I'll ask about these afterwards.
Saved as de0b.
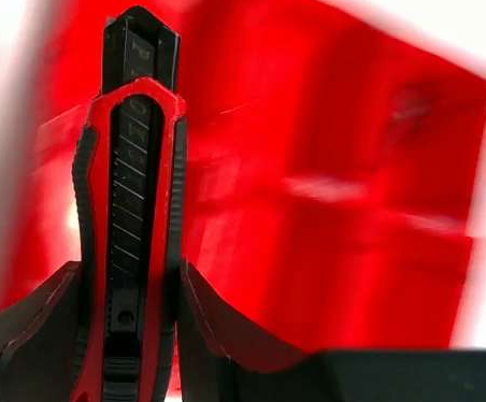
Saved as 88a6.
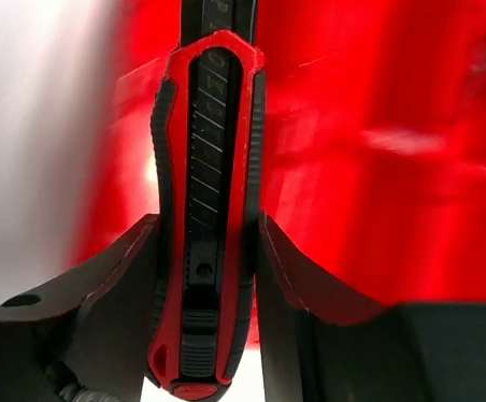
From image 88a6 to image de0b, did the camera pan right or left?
right
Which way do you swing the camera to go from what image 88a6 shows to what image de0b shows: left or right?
right
